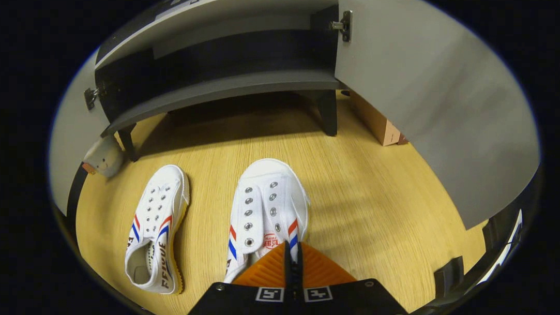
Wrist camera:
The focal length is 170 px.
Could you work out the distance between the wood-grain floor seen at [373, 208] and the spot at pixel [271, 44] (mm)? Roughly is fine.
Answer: 510
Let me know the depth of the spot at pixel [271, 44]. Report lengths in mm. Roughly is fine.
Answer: 370
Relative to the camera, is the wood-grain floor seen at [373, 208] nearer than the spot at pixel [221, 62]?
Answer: Yes
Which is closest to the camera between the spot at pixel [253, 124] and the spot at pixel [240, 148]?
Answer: spot at pixel [240, 148]
